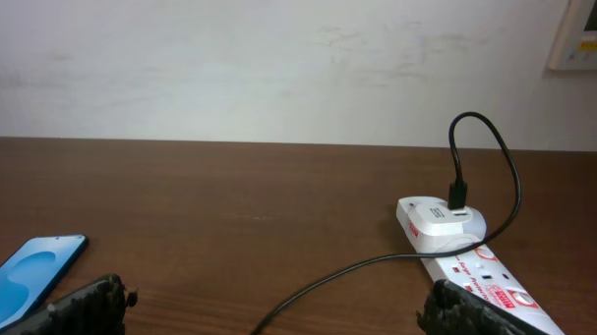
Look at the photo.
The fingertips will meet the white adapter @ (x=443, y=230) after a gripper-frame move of 15.8 cm right, 10.6 cm down and 18.9 cm forward.
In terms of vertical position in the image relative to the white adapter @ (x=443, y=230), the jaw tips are further down.
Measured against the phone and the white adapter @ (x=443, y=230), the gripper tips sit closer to the white adapter.
